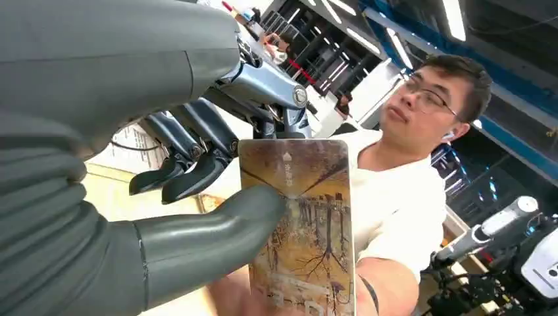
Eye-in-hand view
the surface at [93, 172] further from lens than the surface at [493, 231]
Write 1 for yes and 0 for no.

0

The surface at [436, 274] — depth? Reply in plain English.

The surface at [436, 274] sits about 1.69 m away.

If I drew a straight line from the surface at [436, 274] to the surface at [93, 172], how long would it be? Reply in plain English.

approx 1.89 m

